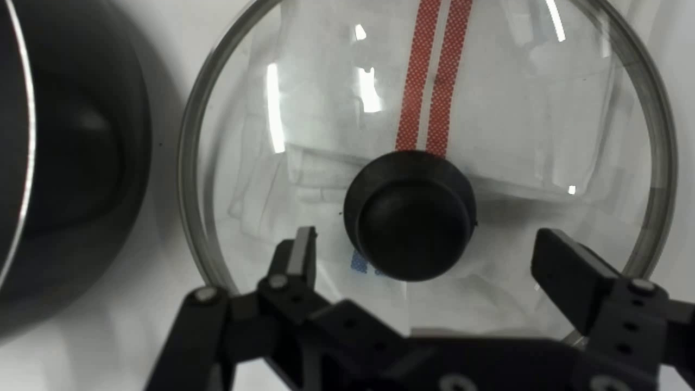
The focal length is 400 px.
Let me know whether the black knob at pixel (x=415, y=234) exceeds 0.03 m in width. yes
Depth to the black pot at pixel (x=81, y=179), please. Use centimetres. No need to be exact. 17
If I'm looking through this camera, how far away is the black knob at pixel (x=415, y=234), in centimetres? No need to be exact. 18
